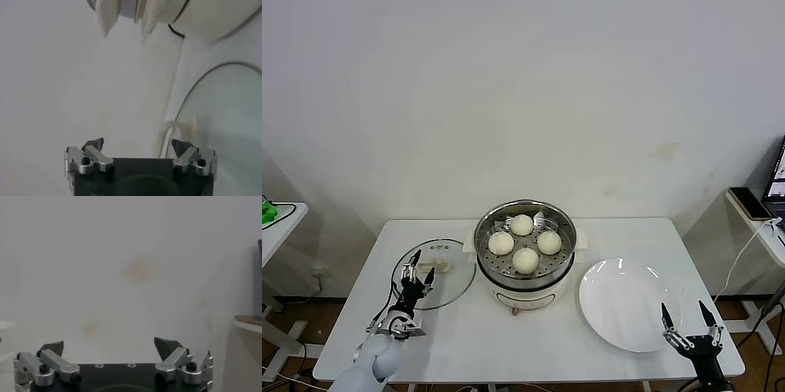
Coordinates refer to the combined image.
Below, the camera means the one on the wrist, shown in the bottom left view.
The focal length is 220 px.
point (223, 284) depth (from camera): 0.732 metres
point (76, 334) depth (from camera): 0.696 metres
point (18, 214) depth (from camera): 0.688 metres
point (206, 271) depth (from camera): 0.728 metres
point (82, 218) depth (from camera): 0.701 metres
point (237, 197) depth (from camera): 0.741 metres
